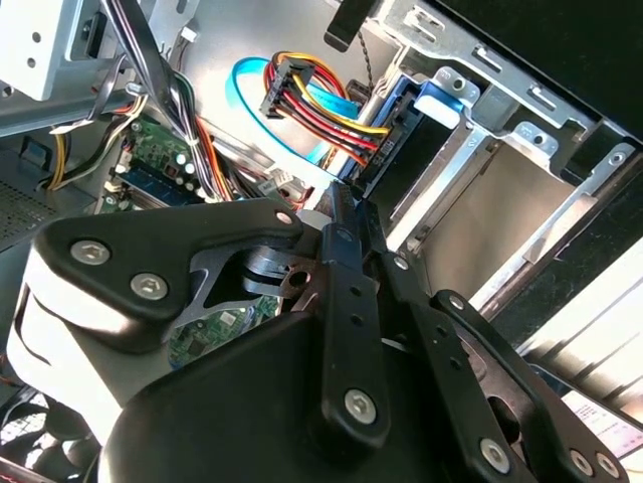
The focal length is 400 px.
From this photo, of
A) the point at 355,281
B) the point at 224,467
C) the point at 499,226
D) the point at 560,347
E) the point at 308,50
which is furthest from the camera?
the point at 560,347

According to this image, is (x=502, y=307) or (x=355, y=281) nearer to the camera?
(x=355, y=281)

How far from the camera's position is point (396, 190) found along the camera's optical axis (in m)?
0.163

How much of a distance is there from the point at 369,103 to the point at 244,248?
8.8cm

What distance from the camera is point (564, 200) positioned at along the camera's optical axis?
14.8cm

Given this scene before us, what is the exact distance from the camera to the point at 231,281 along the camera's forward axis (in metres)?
0.110

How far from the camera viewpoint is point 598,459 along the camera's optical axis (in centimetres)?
8.2

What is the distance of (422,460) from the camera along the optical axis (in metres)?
0.068

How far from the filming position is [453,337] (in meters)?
0.094

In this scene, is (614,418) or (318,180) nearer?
(318,180)

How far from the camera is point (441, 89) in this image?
0.140m

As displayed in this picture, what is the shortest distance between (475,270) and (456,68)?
0.402 ft

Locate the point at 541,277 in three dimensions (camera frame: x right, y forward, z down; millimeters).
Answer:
(82, 147, 14)

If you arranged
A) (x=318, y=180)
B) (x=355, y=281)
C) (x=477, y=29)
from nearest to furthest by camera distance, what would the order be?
(x=355, y=281), (x=477, y=29), (x=318, y=180)

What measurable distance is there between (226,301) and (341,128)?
0.078 m

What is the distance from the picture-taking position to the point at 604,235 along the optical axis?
0.451 ft

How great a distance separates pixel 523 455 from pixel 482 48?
0.370 feet

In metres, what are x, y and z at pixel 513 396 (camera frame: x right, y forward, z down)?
(0.047, 0.096, 0.038)

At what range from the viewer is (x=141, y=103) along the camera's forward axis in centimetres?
28.6

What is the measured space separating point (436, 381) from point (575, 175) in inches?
3.93

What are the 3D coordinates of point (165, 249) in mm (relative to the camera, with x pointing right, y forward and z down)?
(-32, 82, 2)

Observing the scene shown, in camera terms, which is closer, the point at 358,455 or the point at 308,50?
the point at 358,455

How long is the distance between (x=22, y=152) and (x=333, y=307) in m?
0.377
